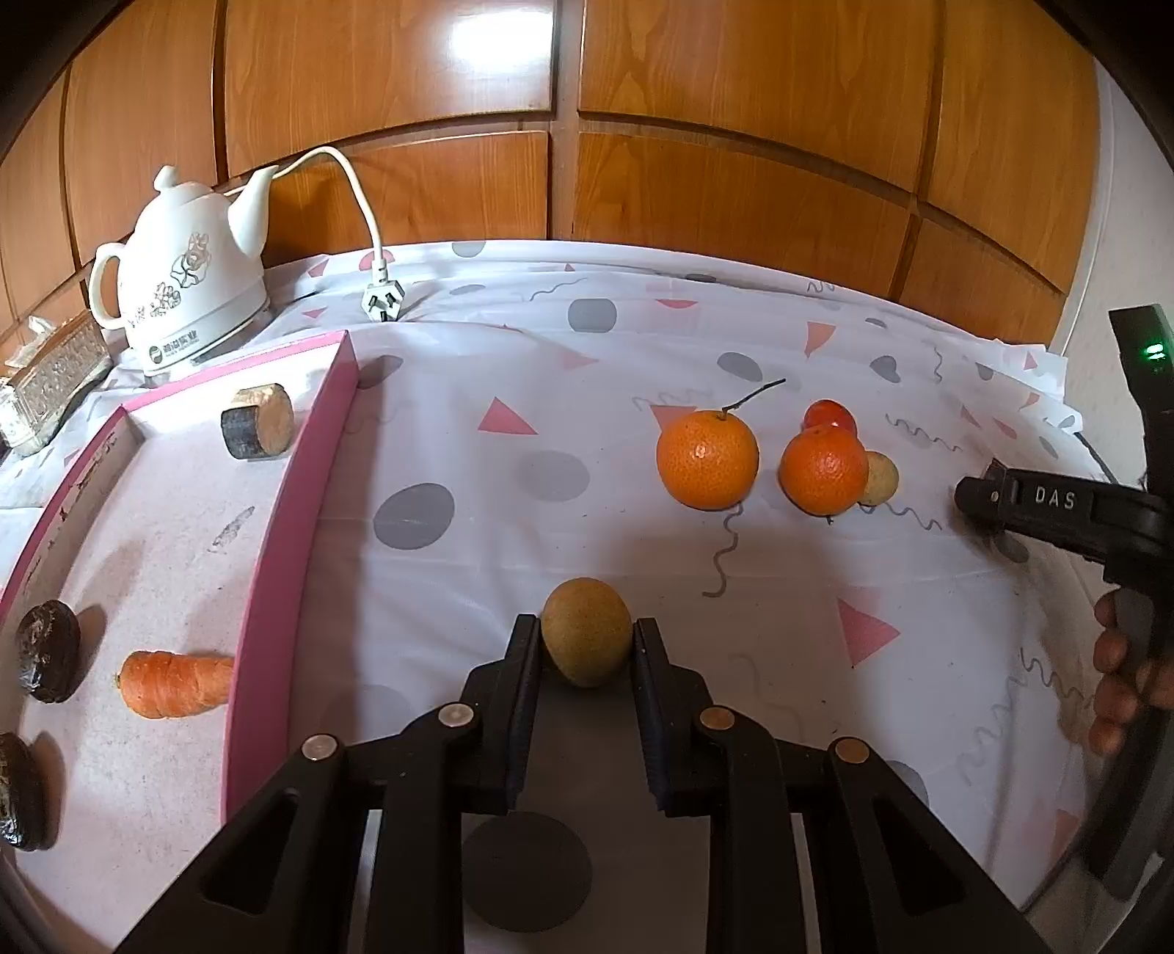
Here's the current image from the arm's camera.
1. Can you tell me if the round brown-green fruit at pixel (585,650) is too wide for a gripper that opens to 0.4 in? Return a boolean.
True
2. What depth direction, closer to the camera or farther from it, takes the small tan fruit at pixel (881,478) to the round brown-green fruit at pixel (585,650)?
Closer.
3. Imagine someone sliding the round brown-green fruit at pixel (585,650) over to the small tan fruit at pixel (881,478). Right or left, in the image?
Right.
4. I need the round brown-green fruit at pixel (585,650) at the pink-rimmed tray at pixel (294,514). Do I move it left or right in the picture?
Left.
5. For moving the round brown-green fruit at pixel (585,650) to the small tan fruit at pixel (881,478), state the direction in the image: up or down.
Up.
